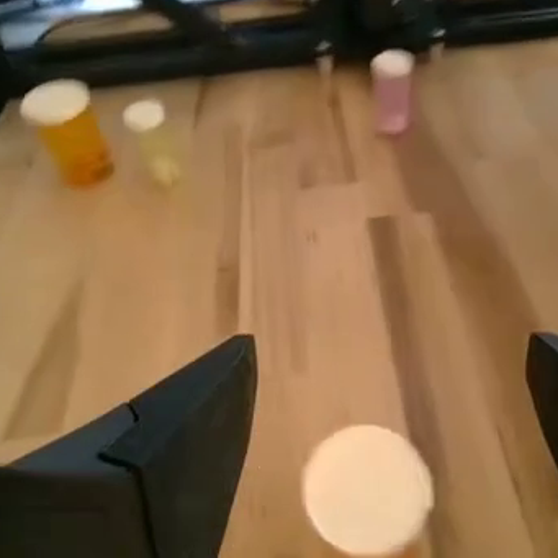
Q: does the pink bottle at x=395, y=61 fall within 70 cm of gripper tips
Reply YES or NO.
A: YES
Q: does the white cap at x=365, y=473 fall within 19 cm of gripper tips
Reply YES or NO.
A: YES
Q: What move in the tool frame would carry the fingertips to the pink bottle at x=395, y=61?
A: 2.2 cm to the right, then 5.9 cm up, then 32.5 cm forward
